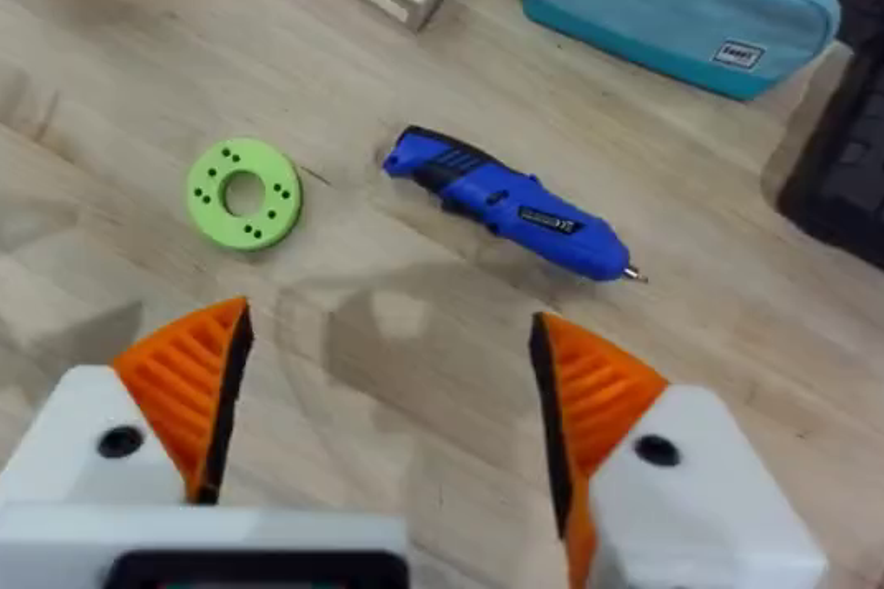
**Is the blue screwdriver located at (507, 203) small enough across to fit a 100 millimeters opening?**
Yes

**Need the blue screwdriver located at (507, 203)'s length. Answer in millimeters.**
200

